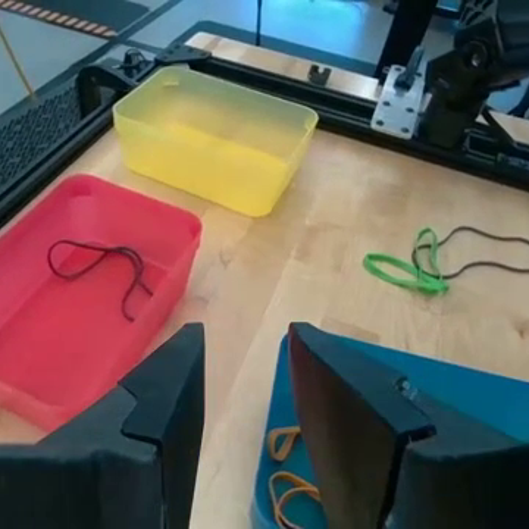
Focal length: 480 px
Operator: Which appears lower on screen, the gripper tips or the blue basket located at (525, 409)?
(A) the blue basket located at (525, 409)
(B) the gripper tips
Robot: (A) the blue basket located at (525, 409)
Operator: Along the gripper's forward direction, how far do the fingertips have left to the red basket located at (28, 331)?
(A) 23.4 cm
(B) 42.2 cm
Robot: (A) 23.4 cm
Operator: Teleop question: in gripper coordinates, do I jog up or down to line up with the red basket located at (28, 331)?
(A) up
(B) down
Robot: (B) down
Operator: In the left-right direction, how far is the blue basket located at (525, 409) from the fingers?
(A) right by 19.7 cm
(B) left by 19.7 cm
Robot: (A) right by 19.7 cm
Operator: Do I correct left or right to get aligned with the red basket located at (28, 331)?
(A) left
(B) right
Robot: (A) left
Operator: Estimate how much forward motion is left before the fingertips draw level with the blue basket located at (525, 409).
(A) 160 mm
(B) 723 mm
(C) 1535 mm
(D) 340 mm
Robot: (A) 160 mm
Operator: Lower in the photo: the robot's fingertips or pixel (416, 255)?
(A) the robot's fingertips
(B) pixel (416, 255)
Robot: (A) the robot's fingertips
